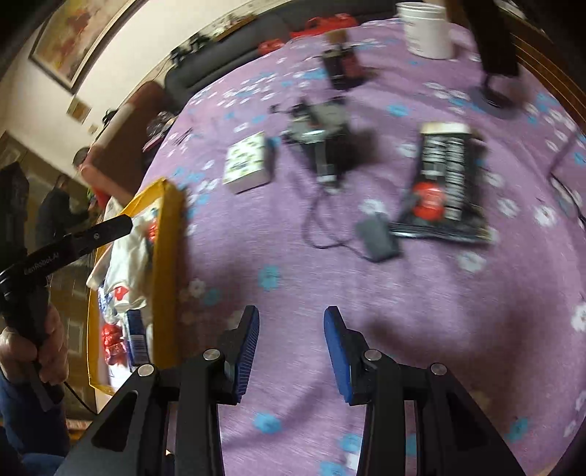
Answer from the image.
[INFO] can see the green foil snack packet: NO
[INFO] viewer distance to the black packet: 12.8 centimetres
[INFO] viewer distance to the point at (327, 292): 17.8 centimetres
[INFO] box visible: YES
